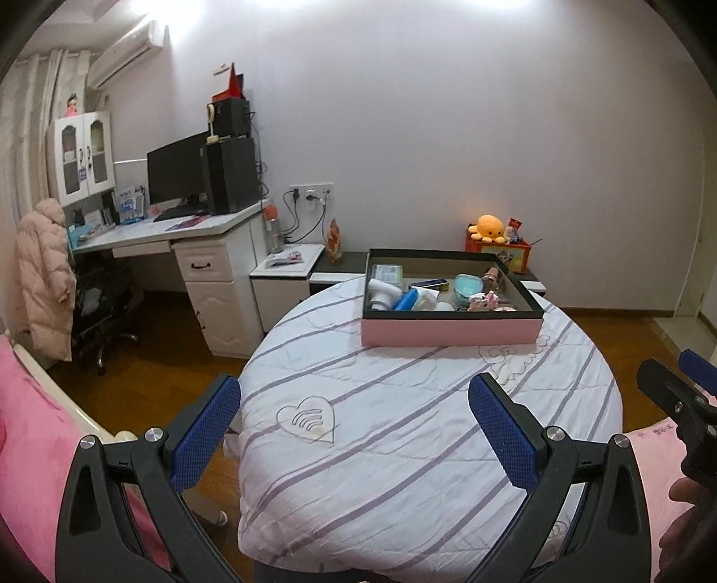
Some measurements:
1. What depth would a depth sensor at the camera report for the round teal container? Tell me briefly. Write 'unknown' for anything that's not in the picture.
Close to 46.2 cm.
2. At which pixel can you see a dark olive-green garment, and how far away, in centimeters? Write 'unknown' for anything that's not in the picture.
unknown
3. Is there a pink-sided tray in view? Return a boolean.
True
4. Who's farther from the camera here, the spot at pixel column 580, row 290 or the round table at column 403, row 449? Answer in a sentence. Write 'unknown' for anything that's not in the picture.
The spot at pixel column 580, row 290 is farther.
